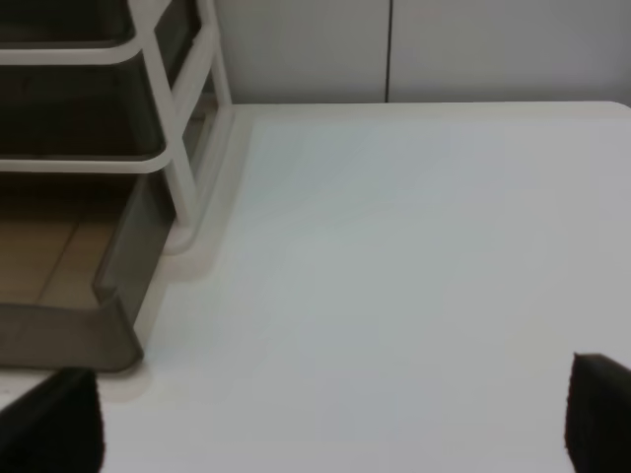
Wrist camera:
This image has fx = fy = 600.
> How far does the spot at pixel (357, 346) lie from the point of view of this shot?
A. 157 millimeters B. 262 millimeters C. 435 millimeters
C. 435 millimeters
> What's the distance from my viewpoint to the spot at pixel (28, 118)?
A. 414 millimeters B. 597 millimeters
A. 414 millimeters
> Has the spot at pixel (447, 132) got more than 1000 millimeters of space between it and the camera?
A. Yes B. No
B. No
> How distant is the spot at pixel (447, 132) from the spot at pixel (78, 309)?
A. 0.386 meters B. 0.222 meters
A. 0.386 meters
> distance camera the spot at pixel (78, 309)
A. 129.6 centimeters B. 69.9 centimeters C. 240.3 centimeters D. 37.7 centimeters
D. 37.7 centimeters
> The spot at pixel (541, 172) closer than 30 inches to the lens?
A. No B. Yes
B. Yes
